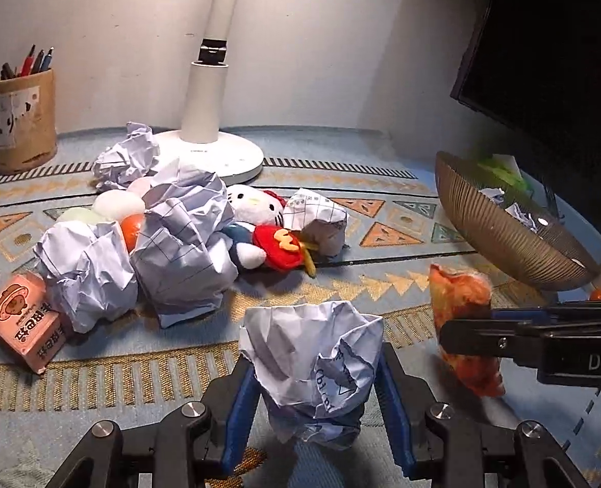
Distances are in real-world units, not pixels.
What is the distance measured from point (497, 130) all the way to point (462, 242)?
0.479 m

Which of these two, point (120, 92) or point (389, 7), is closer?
point (120, 92)

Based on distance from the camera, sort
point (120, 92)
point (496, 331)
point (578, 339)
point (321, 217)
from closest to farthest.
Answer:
point (578, 339)
point (496, 331)
point (321, 217)
point (120, 92)

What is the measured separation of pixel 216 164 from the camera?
1.057ft

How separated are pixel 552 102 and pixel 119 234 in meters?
0.786

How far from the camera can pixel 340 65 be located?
43.7cm

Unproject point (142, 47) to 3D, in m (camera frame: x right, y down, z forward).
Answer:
(-0.212, -0.266, 0.320)

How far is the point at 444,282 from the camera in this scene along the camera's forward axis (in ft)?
0.523

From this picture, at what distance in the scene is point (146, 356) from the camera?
14.9 cm

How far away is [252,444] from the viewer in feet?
0.410

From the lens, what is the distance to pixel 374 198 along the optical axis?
0.385m

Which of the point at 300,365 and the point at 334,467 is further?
the point at 334,467

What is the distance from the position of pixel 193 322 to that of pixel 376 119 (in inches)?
18.89

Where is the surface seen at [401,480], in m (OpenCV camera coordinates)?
(0.050, 0.119, 0.119)

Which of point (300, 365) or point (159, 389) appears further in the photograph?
point (159, 389)

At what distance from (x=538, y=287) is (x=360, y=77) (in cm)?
40.7

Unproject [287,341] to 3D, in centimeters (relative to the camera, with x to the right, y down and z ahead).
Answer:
(-0.4, 2.9, 9.0)

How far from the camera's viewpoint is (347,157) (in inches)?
19.28

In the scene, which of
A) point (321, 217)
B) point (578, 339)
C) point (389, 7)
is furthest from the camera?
point (389, 7)

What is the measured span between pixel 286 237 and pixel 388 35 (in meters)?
0.427

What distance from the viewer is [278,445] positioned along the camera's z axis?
12.7cm

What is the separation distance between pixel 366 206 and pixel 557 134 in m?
0.622

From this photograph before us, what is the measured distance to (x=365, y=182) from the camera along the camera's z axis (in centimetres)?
41.9
